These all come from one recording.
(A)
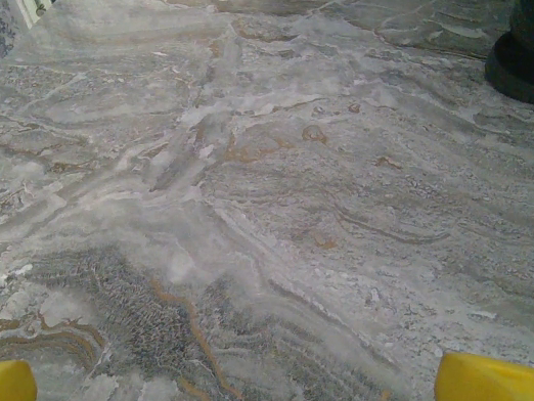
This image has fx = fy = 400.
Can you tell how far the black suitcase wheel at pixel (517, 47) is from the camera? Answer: 0.219 m
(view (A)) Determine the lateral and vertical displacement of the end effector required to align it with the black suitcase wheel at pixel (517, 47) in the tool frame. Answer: 0.157 m right; 0.068 m up
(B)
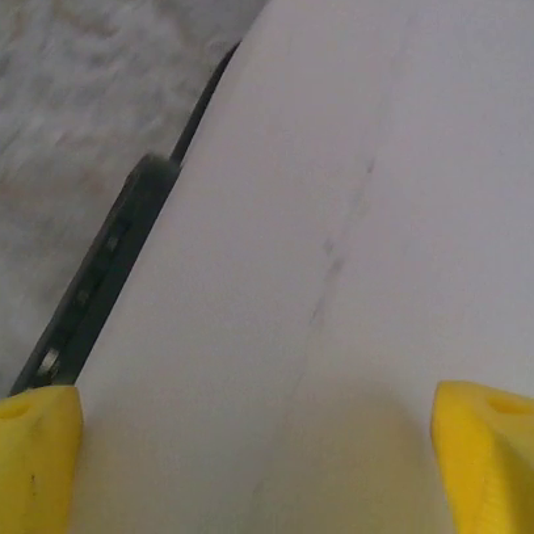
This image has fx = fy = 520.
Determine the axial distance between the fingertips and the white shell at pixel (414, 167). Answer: 0.056 m
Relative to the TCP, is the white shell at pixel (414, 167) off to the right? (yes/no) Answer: yes
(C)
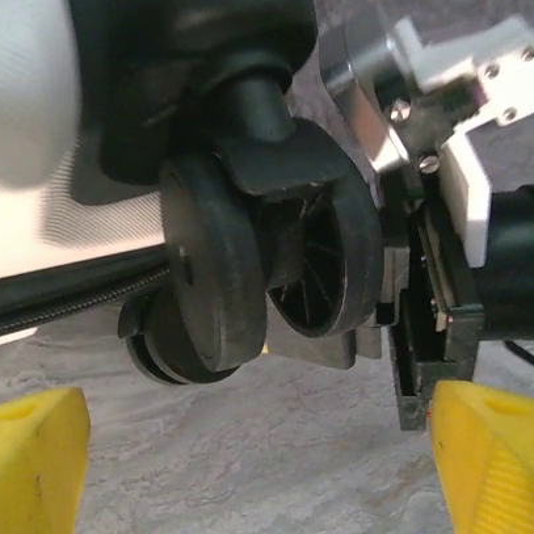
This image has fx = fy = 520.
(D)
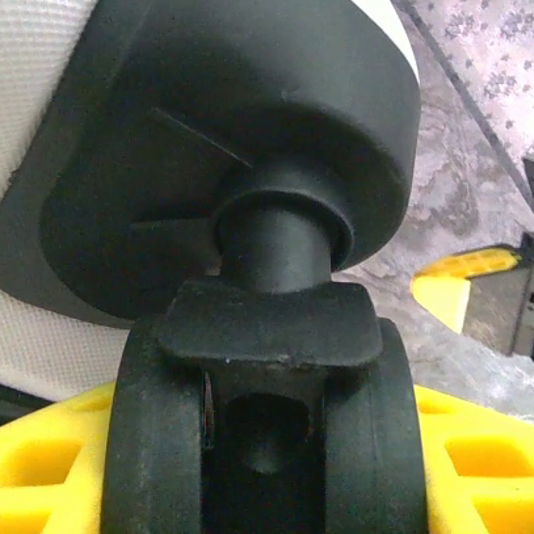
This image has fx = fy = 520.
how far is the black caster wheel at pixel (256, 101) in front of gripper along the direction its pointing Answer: 0.005 m
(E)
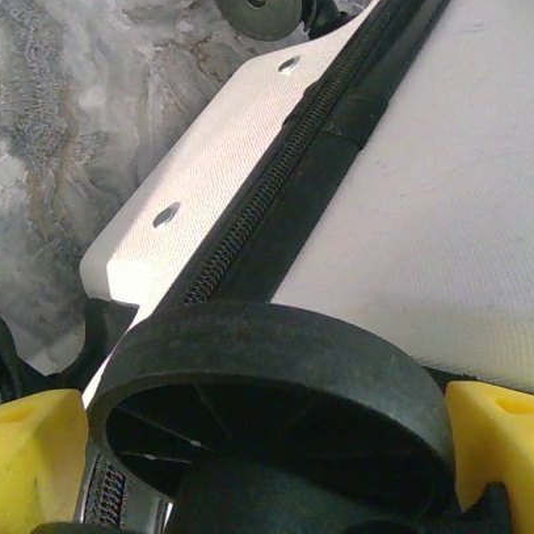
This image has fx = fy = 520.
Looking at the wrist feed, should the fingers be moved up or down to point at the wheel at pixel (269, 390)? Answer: up
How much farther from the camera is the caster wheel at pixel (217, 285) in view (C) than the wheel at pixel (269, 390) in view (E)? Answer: 0.045 m
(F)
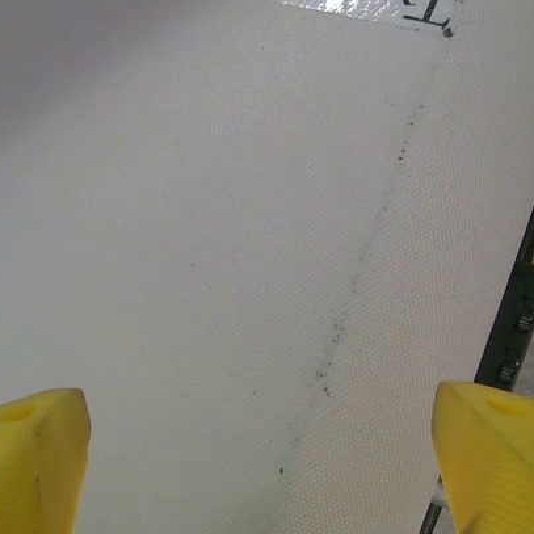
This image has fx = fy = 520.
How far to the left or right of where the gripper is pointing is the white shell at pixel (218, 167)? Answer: 0.011 m left
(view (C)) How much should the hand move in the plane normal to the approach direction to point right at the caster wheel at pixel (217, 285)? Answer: 0.009 m left; 0.009 m up
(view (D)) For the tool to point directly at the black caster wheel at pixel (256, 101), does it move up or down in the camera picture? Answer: up
